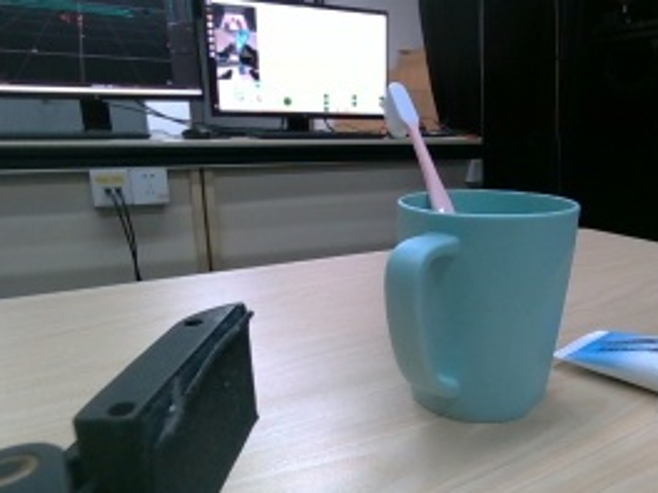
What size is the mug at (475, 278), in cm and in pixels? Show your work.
Actual size ≈ 12.6 cm
Edges: (451, 417), (492, 189)
Size in pixels = sqrt((492 - 451)^2 + (417 - 189)^2) = 232 px
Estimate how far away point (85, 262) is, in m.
1.296
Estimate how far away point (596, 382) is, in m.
0.301
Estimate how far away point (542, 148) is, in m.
1.552
